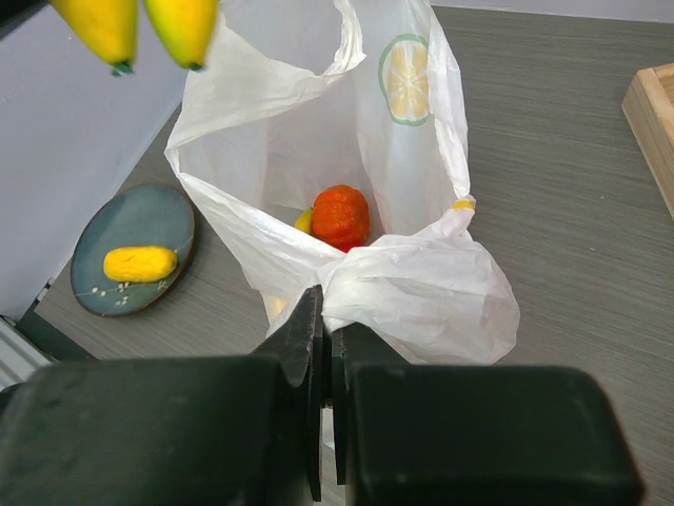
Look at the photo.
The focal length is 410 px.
How far is the plate @ (x=149, y=215) to the banana @ (x=183, y=23)?
A) 35.1 centimetres
B) 52.3 centimetres

B

Find the true width of the yellow curved toy fruit @ (x=137, y=264).
A) 4.7 centimetres
B) 6.6 centimetres
C) 3.3 centimetres
D) 2.4 centimetres

A

How far does the yellow curved toy fruit @ (x=137, y=264) sit from the orange-red fruit @ (x=340, y=220)?
A) 168.6 centimetres
B) 92.9 centimetres
C) 51.2 centimetres
D) 28.2 centimetres

D

